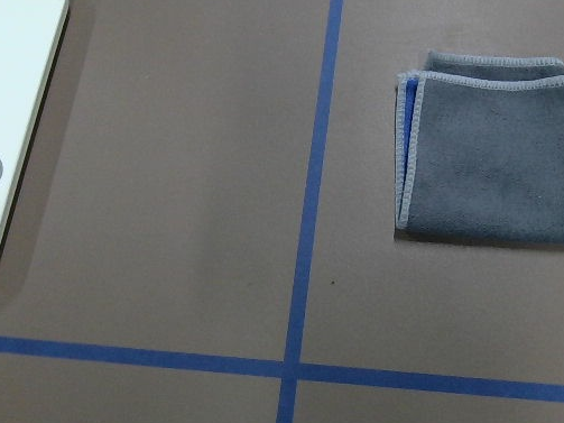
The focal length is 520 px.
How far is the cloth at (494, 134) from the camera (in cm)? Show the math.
Actual span: about 13.4 cm
Edge pixels: (490, 243), (498, 57)
Span in pixels = sqrt((498 - 490)^2 + (243 - 57)^2) = 186 px
Distance = focal length * actual span / span in pixels = 520 * 13.4 / 186 = 37.5 cm
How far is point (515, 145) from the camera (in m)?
0.348
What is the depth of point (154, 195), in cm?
35.8
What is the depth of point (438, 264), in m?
0.337
